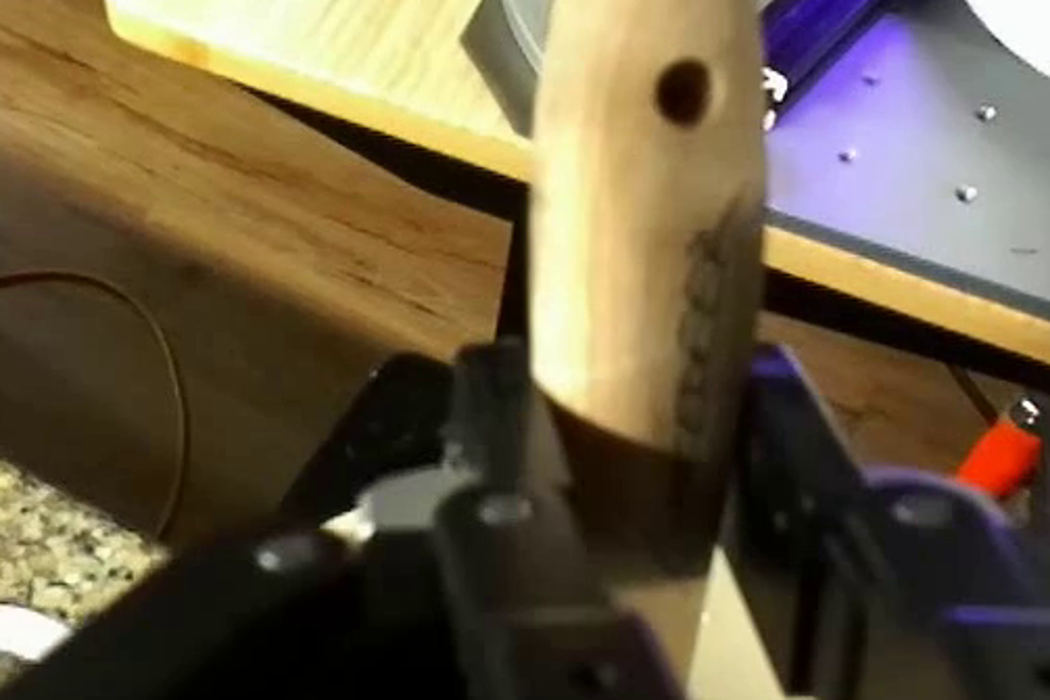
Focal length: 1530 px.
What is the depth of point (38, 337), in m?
1.55
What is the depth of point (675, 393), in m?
0.15
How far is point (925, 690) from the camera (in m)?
0.10
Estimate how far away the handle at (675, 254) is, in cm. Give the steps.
Real size ≈ 2.2 cm
Endpoints: (526, 249), (759, 258)
Apparent size = √((759 - 526)² + (258 - 249)²) = 233 px
Depth = focal length × real size / apparent size = 1530 × 2.2 / 233 = 14.4 cm
